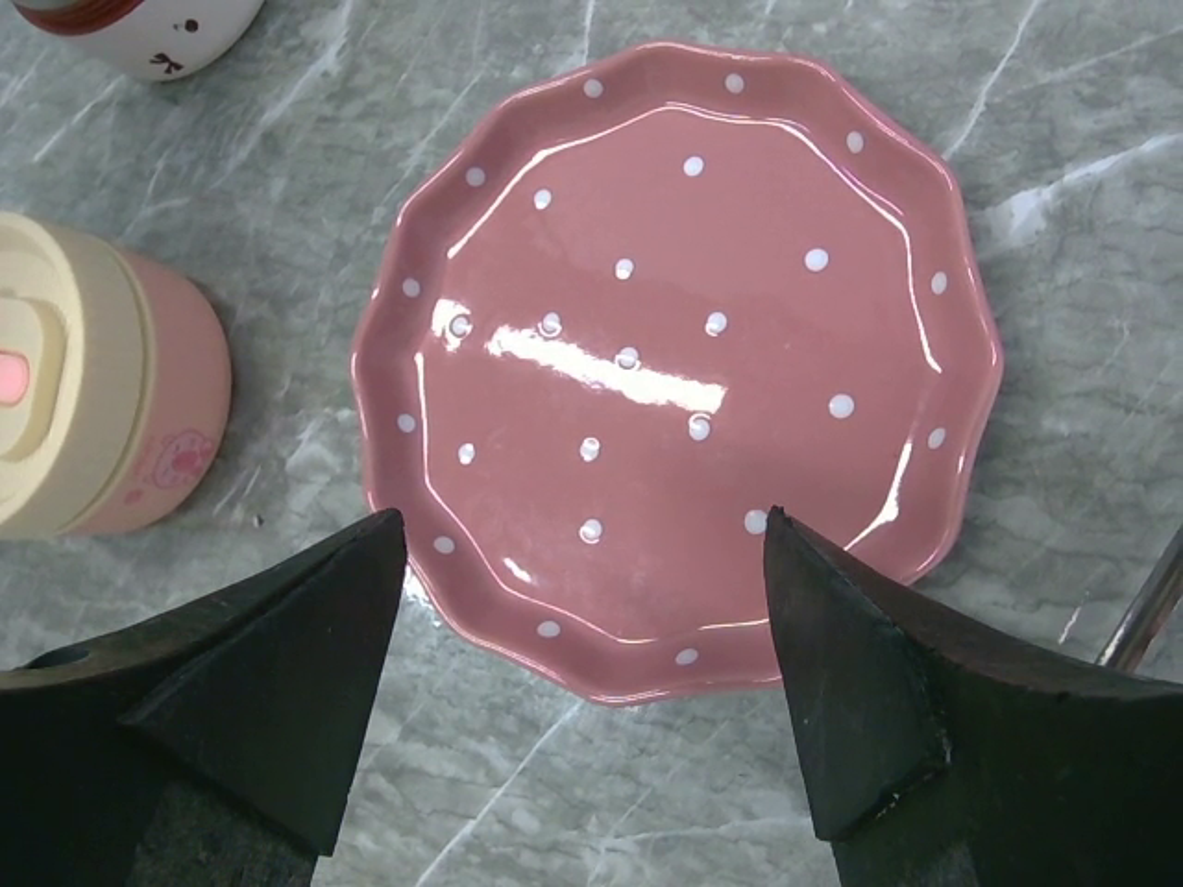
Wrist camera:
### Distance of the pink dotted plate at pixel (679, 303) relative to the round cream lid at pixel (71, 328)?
7.8 in

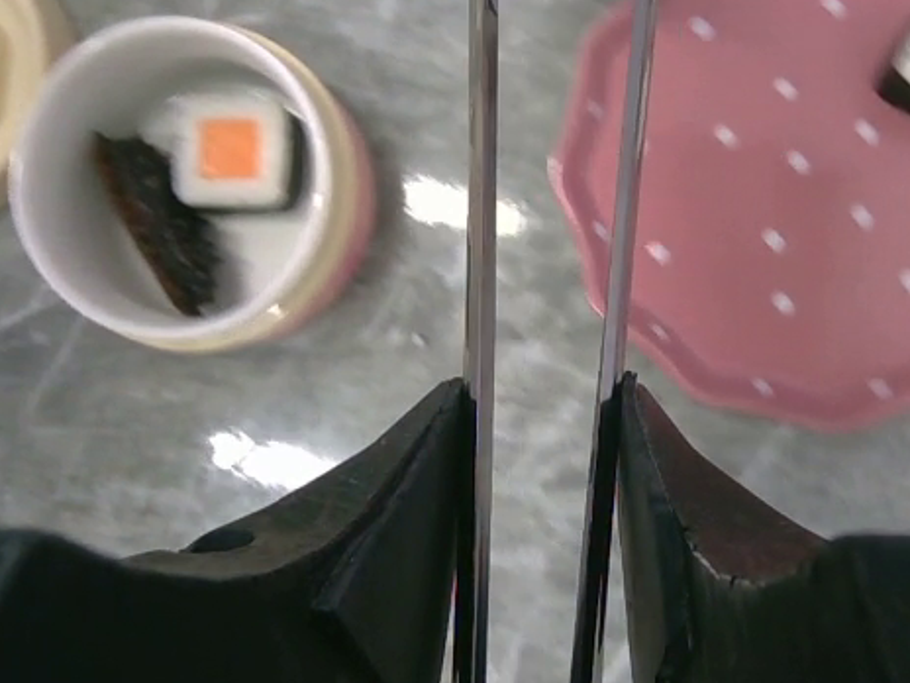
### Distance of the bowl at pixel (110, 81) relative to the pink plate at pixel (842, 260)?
10.9 in

